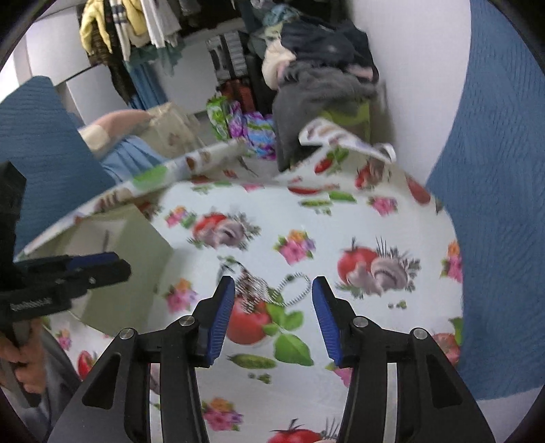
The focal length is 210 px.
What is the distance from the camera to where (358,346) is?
6.5cm

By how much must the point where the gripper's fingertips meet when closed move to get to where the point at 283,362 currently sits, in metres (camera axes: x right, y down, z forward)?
(0.012, 0.113, 0.069)

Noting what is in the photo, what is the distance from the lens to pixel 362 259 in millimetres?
263

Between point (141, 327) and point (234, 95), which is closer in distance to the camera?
point (141, 327)

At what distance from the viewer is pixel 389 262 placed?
0.822ft

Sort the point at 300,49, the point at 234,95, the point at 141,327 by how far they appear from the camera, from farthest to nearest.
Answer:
the point at 234,95 > the point at 300,49 > the point at 141,327

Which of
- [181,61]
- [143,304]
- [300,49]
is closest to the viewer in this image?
[143,304]

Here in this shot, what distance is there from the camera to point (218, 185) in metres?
0.418

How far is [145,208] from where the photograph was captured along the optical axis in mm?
441

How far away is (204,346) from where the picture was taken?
0.067 metres

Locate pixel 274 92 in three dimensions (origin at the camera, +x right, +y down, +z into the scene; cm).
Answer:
(2.5, -91.6, 120.7)

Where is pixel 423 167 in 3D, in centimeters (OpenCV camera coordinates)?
(41.1, -16.1, 43.6)

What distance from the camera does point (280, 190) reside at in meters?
0.372

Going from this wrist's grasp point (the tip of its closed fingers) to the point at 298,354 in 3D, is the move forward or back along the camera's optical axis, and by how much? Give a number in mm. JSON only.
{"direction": "forward", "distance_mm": 73}

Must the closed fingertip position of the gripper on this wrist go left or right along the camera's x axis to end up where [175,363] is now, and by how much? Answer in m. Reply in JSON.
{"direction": "left", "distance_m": 0.033}

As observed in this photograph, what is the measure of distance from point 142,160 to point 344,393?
729mm

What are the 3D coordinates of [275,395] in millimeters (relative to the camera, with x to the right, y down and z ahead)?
(5, 183, 174)

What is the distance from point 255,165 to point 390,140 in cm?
73.9

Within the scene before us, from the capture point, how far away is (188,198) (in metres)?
0.409

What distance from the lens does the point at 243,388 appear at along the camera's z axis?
18.3 centimetres

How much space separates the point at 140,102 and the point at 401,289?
275.8 centimetres

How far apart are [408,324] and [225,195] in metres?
0.363

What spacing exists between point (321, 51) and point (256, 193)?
26.43 inches

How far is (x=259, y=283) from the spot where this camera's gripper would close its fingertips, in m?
0.143

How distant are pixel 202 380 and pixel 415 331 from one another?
236 millimetres

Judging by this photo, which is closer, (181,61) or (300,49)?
(300,49)

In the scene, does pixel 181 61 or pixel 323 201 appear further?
pixel 181 61
